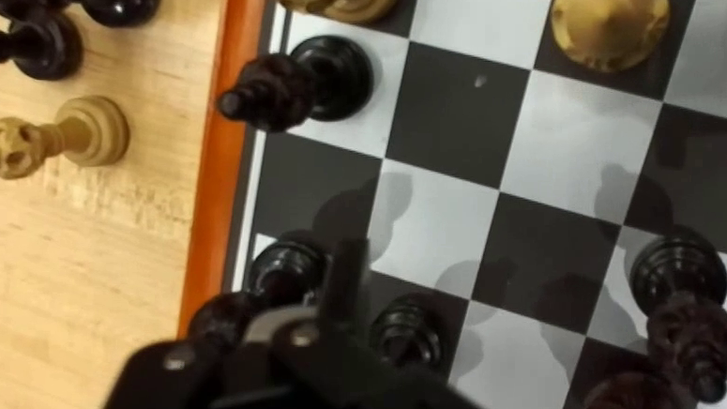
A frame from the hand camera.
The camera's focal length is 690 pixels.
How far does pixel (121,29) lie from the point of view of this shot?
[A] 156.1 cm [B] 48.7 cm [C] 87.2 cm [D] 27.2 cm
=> [D] 27.2 cm
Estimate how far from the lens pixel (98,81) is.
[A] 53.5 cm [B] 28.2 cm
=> [B] 28.2 cm
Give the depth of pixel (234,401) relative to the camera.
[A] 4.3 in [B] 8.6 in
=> [A] 4.3 in
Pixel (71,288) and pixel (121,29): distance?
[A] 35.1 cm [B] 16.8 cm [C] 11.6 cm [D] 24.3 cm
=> [C] 11.6 cm
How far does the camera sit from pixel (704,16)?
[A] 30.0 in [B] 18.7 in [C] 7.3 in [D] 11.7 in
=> [C] 7.3 in
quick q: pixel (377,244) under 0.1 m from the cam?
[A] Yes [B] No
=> [B] No
